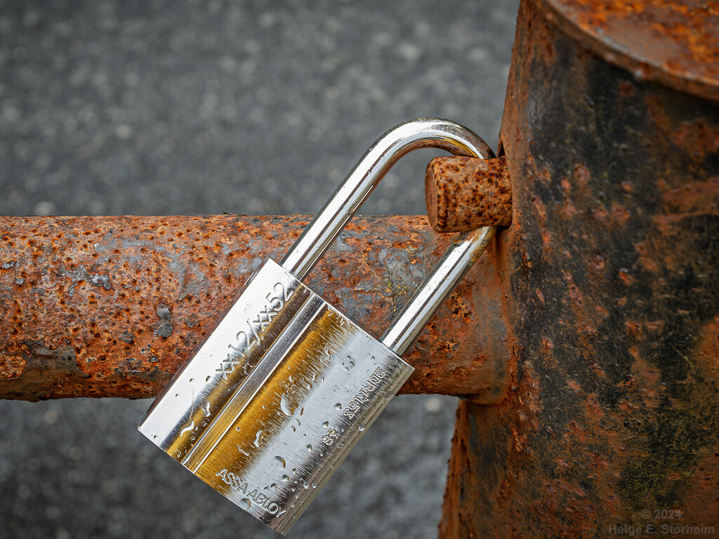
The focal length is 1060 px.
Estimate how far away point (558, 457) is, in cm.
30.0
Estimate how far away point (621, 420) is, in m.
0.284
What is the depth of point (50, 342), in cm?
29.7
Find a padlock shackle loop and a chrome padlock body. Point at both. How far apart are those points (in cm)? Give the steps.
Padlock shackle loop: pixel (371, 178), depth ≈ 29.7 cm
Chrome padlock body: pixel (302, 357), depth ≈ 29.2 cm
Difference in the image plane ≈ 5.3 cm
Depth difference = 29.7 - 29.2 = 0.5 cm
Distance = sqrt(difference in the image plane^2 + depth difference^2) = sqrt(5.3^2 + 0.5^2) = 5.3 cm
